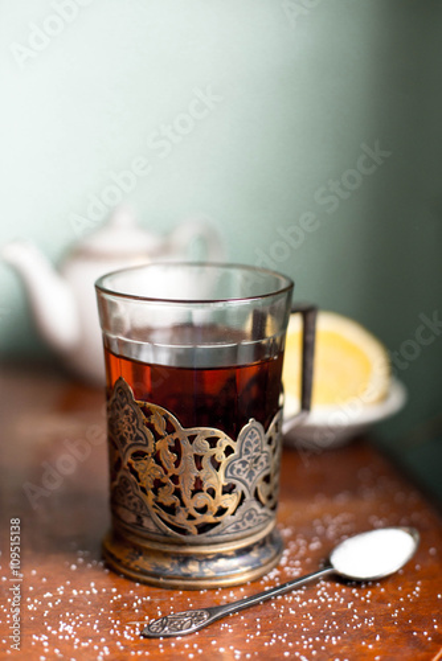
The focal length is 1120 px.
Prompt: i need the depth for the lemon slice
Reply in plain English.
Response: About 58.1 cm.

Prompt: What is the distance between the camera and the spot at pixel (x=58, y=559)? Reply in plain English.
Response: Approximately 45.6 cm.

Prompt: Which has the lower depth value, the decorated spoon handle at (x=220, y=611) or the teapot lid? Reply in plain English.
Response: The decorated spoon handle.

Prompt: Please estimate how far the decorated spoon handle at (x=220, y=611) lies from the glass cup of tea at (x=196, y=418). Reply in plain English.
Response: Close to 7.2 cm.

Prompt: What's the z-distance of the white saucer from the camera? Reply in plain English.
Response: It's roughly 54.7 cm from the lens.

